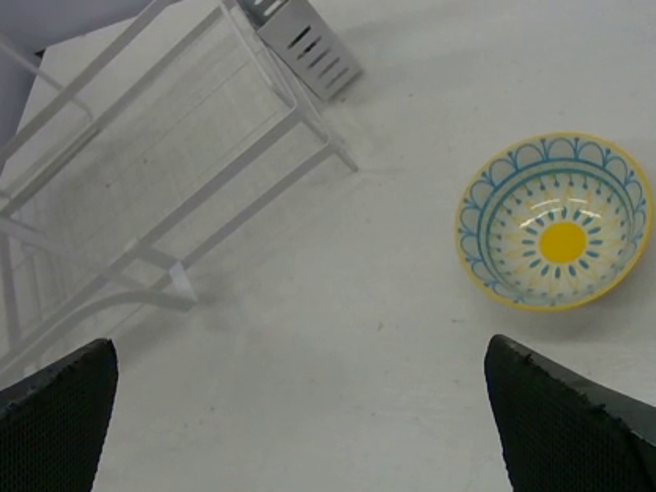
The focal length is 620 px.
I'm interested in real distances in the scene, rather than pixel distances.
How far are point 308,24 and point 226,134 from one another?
17.7 cm

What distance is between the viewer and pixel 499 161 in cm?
42.3

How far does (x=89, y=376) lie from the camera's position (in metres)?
0.126

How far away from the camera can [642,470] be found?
8.0 centimetres

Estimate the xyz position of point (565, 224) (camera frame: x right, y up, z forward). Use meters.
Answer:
(0.161, 0.014, 0.425)

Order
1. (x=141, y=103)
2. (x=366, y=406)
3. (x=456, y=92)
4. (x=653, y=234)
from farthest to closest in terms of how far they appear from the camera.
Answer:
1. (x=141, y=103)
2. (x=456, y=92)
3. (x=366, y=406)
4. (x=653, y=234)

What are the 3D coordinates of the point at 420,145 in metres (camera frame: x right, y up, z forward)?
(0.078, 0.085, 0.531)

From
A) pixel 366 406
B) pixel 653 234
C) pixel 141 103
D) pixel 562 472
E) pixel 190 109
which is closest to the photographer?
pixel 562 472

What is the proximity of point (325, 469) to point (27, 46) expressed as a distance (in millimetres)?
857

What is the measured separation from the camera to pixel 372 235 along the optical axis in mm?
522

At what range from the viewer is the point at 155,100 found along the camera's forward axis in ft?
2.450

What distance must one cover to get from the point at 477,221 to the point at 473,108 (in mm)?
130

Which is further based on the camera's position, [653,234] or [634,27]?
[634,27]

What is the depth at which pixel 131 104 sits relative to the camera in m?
0.767

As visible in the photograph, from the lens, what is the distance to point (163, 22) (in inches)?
31.53

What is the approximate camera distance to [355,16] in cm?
62.9

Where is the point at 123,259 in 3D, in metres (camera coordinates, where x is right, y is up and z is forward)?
(-0.170, -0.011, 0.512)

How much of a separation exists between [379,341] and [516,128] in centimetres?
19.8

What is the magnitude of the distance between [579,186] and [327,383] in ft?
0.776

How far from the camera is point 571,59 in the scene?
1.608 feet

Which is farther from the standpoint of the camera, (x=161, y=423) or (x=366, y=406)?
(x=161, y=423)

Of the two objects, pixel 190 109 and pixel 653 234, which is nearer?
pixel 653 234

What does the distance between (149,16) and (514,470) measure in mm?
627
